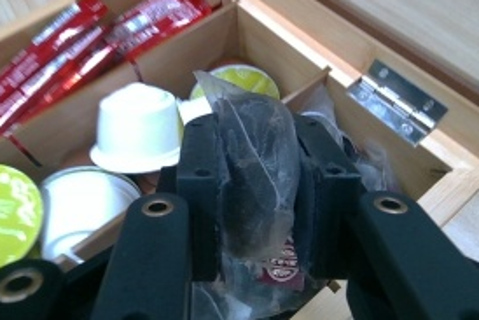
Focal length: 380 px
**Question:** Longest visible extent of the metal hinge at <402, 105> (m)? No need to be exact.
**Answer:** 0.04 m

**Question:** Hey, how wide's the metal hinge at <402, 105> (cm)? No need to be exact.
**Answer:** 2 cm

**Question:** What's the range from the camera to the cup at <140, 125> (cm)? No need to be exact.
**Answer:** 18 cm

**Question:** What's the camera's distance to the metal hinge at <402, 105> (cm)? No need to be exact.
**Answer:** 17 cm

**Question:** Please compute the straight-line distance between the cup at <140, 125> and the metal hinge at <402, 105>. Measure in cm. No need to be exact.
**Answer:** 12 cm

